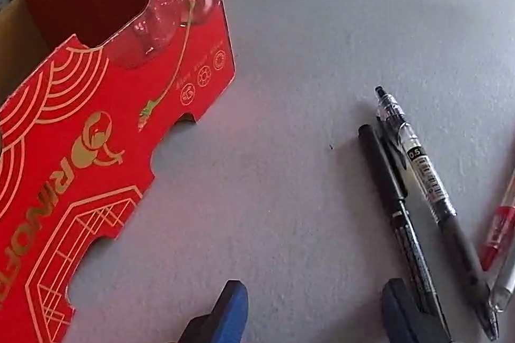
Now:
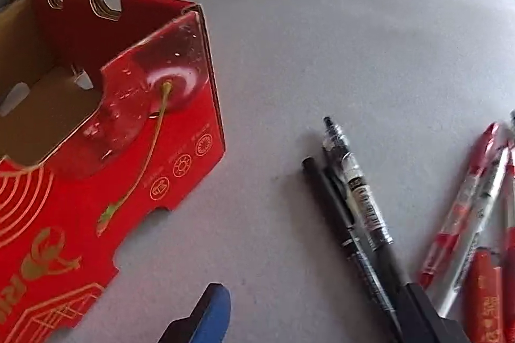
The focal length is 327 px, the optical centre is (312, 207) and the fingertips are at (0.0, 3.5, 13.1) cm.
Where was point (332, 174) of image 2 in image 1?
[388, 144]
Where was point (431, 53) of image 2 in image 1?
[471, 27]
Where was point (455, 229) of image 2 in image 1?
out of view
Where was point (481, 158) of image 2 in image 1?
out of view
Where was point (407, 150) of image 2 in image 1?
[459, 120]
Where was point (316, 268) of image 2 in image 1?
[361, 238]
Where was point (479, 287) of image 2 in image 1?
out of view
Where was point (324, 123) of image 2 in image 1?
[376, 93]
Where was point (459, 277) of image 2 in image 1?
out of view
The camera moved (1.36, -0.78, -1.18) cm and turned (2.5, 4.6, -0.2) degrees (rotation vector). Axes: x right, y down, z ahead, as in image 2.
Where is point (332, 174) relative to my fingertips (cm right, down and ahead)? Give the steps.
Same point in image 1: (388, 144)
Lens distortion: small
Corrected for the turn = (388, 144) rotated by (-2.5, -4.6, 0.2) degrees = (361, 160)
Disparity in x = 361 − 332 = 29 px
Pixels from centre = 361 − 312 = 49 px
Depth = (focal length × move right − pixels from centre × move ahead) / disparity = (327 × 1.36 − 49 × (-1.18)) / 29 = (444.72 − (-57.82)) / 29 = 502.54 / 29 = 17.3 cm
Right of the camera = (x − centre x) × depth / focal length = (332 − 312) × 17.3 / 327 = 1.1 cm
Down from the camera = (y − centre y) × depth / focal length = (174 − 207) × 17.3 / 327 = -1.7 cm
Offset = (right, down, depth) − fingertips = (1.1, -1.7, 17.3) − (0.0, 3.5, 13.1) = (1.1, -5.2, 4.2) cm
If I closed now, would that point be between the fingertips? no
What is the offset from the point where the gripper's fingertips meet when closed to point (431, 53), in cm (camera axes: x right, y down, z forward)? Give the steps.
Same point in image 1: (471, 27)
Lens distortion: too large to triangulate
Depth ≈ 26.1 cm
Right of the camera ≈ 10.9 cm
Down from the camera ≈ -14.1 cm
Offset = (right, down, depth) − fingertips = (10.9, -14.1, 26.1) − (0.0, 3.5, 13.1) = (10.9, -17.6, 13.0) cm
If I closed now, would that point be between the fingertips? no
